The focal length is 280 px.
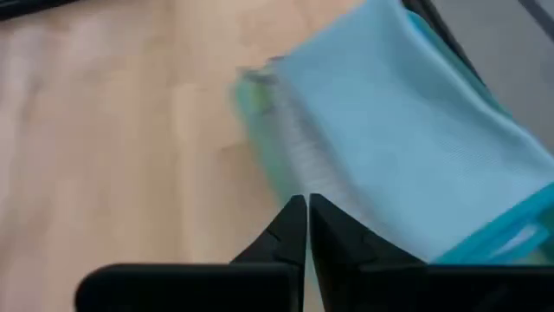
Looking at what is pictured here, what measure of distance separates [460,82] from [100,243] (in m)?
0.34

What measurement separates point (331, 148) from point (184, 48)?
0.27m

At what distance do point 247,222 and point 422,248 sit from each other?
0.16m

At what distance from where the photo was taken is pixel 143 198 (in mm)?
287

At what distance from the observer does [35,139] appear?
1.088 feet

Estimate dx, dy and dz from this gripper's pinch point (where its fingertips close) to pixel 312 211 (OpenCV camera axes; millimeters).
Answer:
(1, -1, -19)

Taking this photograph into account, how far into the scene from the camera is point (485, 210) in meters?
0.15

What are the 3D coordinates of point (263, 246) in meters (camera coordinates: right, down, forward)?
(-0.003, 0.021, 0.065)

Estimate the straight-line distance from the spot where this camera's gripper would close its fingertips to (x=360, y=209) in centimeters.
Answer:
8.5

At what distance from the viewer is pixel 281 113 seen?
215 mm

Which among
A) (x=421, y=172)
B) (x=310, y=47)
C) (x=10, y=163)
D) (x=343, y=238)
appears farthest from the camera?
(x=10, y=163)

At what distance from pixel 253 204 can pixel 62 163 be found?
0.23 metres

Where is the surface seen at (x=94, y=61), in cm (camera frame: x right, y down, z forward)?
(-24.5, -12.8, 37.0)

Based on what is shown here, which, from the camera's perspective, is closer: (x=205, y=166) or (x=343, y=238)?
(x=343, y=238)

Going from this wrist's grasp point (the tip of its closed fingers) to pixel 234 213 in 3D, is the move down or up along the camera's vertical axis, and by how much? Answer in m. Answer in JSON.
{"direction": "down", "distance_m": 0.036}

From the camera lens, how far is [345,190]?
187 mm

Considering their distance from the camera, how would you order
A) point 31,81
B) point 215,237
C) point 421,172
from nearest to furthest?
point 421,172, point 215,237, point 31,81

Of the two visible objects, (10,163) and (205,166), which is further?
(10,163)

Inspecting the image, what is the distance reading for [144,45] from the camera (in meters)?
0.37

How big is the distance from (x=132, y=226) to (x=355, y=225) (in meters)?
0.27

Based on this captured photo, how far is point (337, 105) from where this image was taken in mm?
195

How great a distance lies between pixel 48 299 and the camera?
260 mm

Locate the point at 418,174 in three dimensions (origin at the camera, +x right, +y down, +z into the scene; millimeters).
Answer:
(85, 11, 169)

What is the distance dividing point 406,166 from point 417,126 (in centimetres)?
3.0

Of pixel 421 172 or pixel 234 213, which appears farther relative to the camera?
pixel 234 213

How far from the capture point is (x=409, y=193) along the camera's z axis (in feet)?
0.54

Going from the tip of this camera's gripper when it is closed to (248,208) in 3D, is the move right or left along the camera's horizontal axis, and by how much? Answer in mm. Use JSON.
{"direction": "left", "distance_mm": 40}
